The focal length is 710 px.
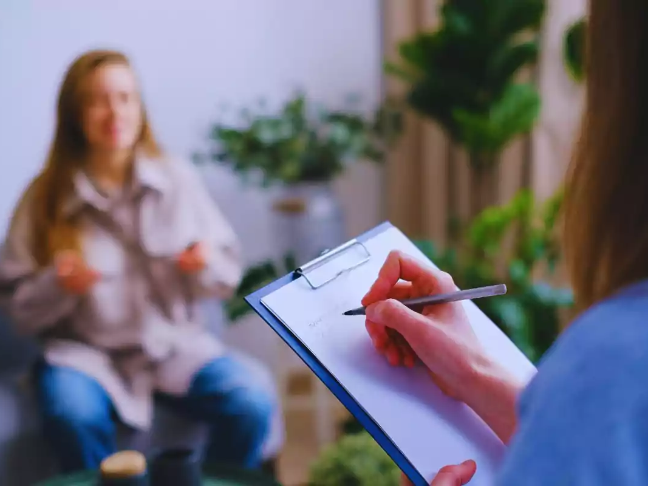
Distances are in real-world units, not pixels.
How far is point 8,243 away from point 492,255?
1.23 m

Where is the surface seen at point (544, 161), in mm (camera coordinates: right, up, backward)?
(637, 234, -2063)

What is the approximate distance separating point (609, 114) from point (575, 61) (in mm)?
1370

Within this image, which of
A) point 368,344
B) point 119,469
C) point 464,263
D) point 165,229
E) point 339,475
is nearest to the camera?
point 368,344

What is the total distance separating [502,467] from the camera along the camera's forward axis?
1.28ft

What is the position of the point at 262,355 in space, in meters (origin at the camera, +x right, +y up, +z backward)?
(-0.21, -0.39, -2.44)

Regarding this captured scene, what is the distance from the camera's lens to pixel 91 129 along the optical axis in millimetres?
1600

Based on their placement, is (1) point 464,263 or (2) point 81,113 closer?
(2) point 81,113

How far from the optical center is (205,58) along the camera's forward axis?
7.14ft

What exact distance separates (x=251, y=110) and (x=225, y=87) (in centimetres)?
11

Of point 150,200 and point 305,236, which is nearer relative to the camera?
point 150,200

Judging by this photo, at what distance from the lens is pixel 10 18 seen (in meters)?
1.80

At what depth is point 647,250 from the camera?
0.41 metres

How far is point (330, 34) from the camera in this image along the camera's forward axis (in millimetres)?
2415

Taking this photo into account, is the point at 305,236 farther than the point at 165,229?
Yes

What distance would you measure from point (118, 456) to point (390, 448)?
2.02 feet

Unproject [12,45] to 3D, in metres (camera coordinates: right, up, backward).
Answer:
(-0.80, 0.51, -1.81)

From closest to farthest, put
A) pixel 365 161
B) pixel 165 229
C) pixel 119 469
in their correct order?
pixel 119 469 → pixel 165 229 → pixel 365 161

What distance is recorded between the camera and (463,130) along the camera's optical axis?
1957mm

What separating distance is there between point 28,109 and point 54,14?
0.86 ft

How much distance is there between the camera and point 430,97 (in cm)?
201

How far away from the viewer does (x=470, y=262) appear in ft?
6.58

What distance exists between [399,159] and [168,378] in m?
1.29
